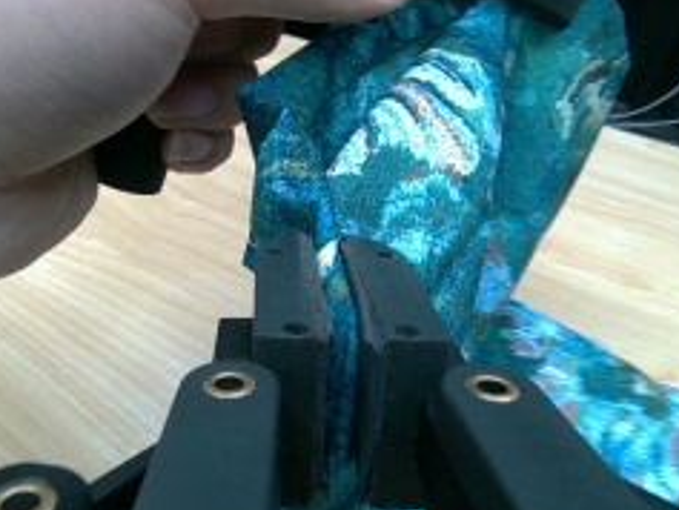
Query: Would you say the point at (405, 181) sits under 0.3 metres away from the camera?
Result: yep
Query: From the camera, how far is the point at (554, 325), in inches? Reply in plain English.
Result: The distance from the camera to the point at (554, 325) is 11.2 inches.
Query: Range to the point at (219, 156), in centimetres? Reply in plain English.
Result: The point at (219, 156) has a depth from the camera of 17.4 centimetres.
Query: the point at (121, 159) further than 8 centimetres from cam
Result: yep
